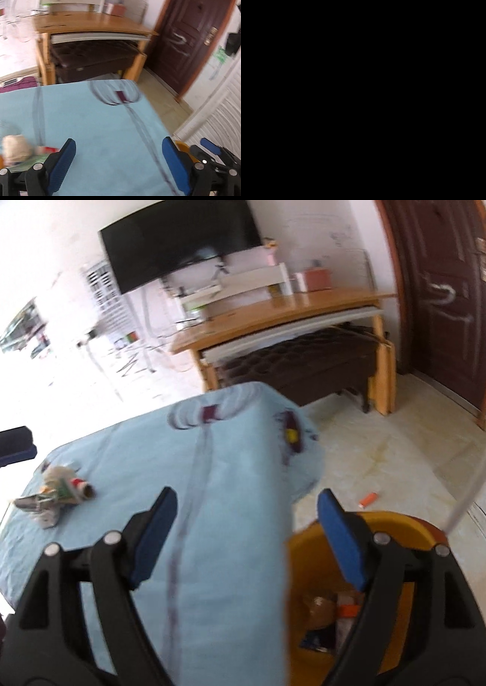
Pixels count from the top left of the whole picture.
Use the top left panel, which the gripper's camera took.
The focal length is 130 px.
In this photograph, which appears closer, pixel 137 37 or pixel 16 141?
pixel 16 141

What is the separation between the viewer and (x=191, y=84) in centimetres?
153.9

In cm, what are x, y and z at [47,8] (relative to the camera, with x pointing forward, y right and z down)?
(90.7, -68.8, -87.3)

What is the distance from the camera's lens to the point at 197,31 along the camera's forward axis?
1.305 metres

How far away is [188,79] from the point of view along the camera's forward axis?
5.241 ft

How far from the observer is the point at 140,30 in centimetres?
115.4

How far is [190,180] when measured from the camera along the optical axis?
5.9 centimetres

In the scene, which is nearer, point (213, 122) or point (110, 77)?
point (213, 122)

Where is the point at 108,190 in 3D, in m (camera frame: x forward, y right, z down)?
(0.174, -0.020, 0.149)

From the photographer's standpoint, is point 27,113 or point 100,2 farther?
point 100,2

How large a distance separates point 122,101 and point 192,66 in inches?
61.77

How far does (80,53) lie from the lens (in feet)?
3.251

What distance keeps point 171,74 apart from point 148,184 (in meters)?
1.817

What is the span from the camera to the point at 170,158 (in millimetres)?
90

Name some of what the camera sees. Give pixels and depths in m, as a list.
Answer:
- light-blue cloth (106, 127): 0.264 m

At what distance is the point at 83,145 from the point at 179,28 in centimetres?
184.9

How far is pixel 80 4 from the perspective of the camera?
3.757 feet

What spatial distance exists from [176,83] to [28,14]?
2.023 meters
